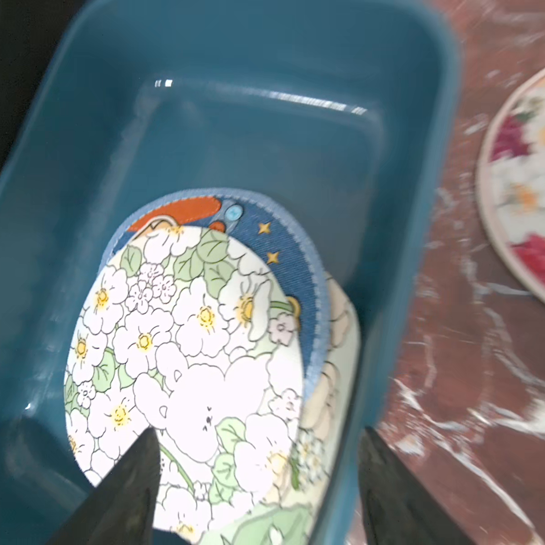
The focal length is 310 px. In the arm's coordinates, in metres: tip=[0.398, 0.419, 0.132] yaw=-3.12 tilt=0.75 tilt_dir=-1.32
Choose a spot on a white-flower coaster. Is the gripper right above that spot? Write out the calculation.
White-flower coaster: pixel (185, 358)
Spot straight below the gripper: (285, 406)
Error right in the image ≈ -0.067 m
Error up in the image ≈ 0.022 m
Image right, in the arm's axes = (cos(yaw), sin(yaw)) = (cos(-3.12), sin(-3.12)) = (-1.000, -0.022)
Image up, in the arm's axes = (-sin(yaw), cos(yaw)) = (0.022, -1.000)
Move = error right × image right + error up × image up = -0.067 × (-1.000, -0.022) + 0.022 × (0.022, -1.000) = (0.067, -0.021) m
Goal = tip + move = (0.398, 0.419) + (0.067, -0.021) = (0.465, 0.398) m
Length of the move = √(0.067² + (-0.021)²) = 0.070 m
Lined up (within 0.02 m)? 0.070 ≥ 0.02, so no
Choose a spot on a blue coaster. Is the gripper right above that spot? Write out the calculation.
Blue coaster: pixel (293, 249)
Spot straight below the gripper: (285, 406)
Error right in the image ≈ 0.006 m
Error up in the image ≈ 0.085 m
Image right, in the arm's axes = (cos(yaw), sin(yaw)) = (cos(-3.12), sin(-3.12)) = (-1.000, -0.022)
Image up, in the arm's axes = (-sin(yaw), cos(yaw)) = (0.022, -1.000)
Move = error right × image right + error up × image up = 0.006 × (-1.000, -0.022) + 0.085 × (0.022, -1.000) = (-0.004, -0.085) m
Goal = tip + move = (0.398, 0.419) + (-0.004, -0.085) = (0.394, 0.334) m
Length of the move = √((-0.004)² + (-0.085)²) = 0.085 m
Lined up (within 0.02 m)? 0.085 ≥ 0.02, so no
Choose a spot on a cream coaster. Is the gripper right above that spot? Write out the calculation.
Cream coaster: pixel (340, 329)
Spot straight below the gripper: (285, 406)
Error right in the image ≈ 0.031 m
Error up in the image ≈ 0.037 m
Image right, in the arm's axes = (cos(yaw), sin(yaw)) = (cos(-3.12), sin(-3.12)) = (-1.000, -0.022)
Image up, in the arm's axes = (-sin(yaw), cos(yaw)) = (0.022, -1.000)
Move = error right × image right + error up × image up = 0.031 × (-1.000, -0.022) + 0.037 × (0.022, -1.000) = (-0.030, -0.038) m
Goal = tip + move = (0.398, 0.419) + (-0.030, -0.038) = (0.368, 0.381) m
Length of the move = √((-0.030)² + (-0.038)²) = 0.048 m
Lined up (within 0.02 m)? 0.048 ≥ 0.02, so no
